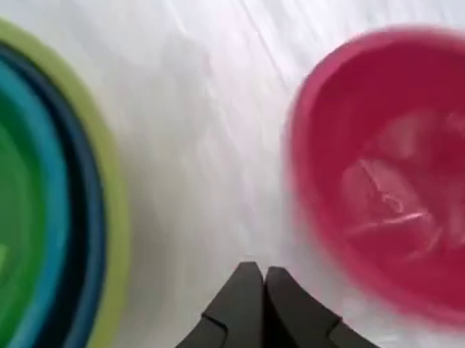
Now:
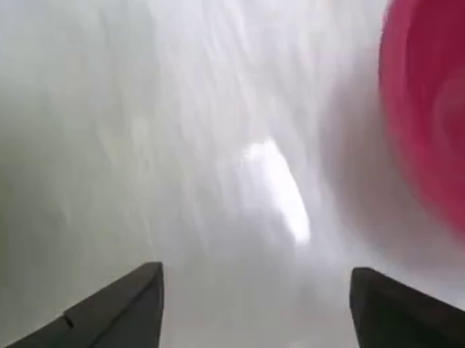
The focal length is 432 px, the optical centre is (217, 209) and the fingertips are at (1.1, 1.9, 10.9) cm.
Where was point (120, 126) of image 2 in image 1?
[177, 159]
